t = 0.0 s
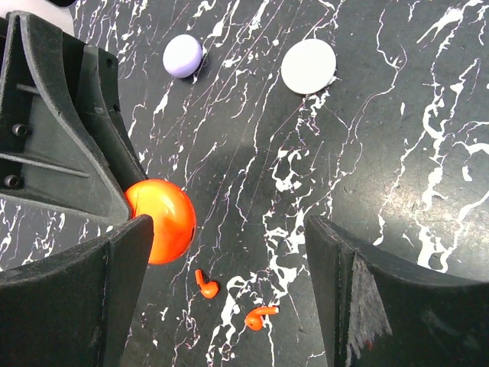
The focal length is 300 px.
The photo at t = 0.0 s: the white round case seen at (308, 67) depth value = 26.7 cm
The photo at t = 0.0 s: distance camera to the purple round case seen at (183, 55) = 33.5 cm
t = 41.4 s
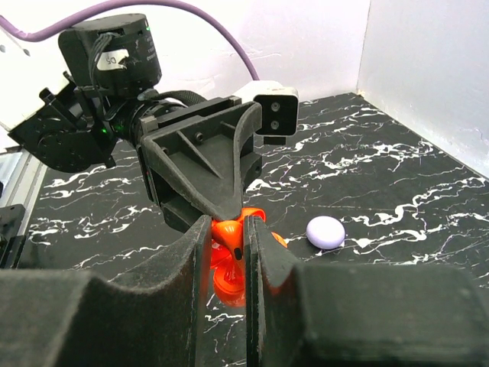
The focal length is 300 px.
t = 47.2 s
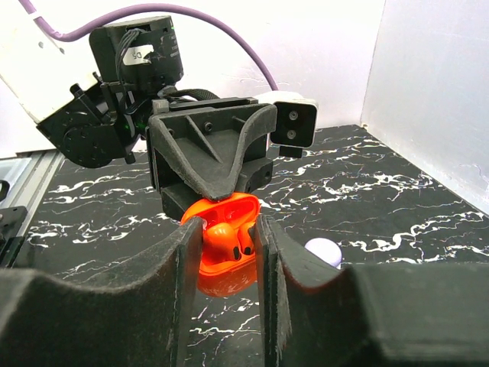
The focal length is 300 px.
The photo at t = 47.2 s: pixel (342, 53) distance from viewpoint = 70.5 cm
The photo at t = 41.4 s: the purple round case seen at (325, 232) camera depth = 38.8 cm
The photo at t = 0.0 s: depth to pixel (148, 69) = 39.0 cm
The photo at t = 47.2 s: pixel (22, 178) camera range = 58.6 cm
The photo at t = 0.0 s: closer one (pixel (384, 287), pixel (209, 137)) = pixel (384, 287)
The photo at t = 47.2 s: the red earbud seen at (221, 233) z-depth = 14.3 cm
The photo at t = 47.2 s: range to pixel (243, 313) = 34.0 cm
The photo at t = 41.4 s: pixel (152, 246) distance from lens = 41.2 cm
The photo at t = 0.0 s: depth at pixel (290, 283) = 26.9 cm
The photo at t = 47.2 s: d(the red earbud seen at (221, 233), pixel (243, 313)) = 23.2 cm
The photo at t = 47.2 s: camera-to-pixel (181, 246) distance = 10.2 cm
